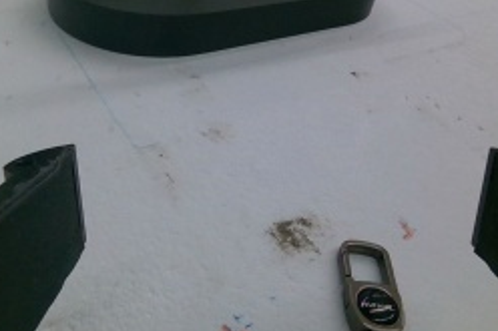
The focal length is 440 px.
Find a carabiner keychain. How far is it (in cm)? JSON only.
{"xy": [372, 297], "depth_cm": 16.6}
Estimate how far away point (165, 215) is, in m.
0.192
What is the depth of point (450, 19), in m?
0.419
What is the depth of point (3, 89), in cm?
24.1
